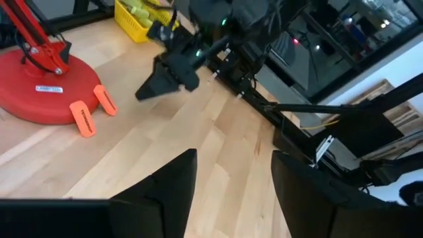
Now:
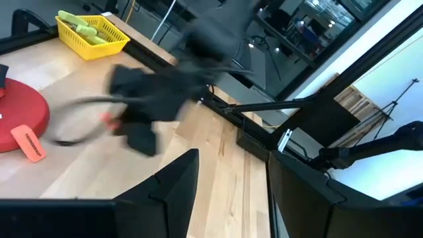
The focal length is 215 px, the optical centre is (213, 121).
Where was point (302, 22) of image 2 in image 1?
[350, 20]
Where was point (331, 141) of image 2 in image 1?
[365, 152]
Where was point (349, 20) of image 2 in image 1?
[407, 21]
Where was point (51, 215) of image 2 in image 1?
on the gripper
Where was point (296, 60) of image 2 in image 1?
[338, 60]
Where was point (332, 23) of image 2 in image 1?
[385, 23]
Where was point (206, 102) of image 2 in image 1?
[246, 96]
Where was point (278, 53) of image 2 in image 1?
[318, 51]
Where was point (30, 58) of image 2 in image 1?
[88, 36]
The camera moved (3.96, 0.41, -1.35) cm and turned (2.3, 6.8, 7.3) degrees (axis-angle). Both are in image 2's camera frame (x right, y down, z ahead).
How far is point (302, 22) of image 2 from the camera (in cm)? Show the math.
Match in image 1: (350, 20)
Lens distortion: small
With the camera's turn undone = (350, 20) rotated by (-2.3, -6.8, -7.3) degrees = (303, 22)
Shift in x = 303 - 302 = 1 px, too small to triangulate
Depth by eye: about 333.8 cm
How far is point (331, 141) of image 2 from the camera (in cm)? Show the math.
Match in image 1: (365, 152)
Lens distortion: small
With the camera's turn undone = (365, 152) rotated by (-2.3, -6.8, -7.3) degrees = (333, 142)
Shift in x = 333 - 331 = 2 px, too small to triangulate
Depth by eye: about 368.1 cm
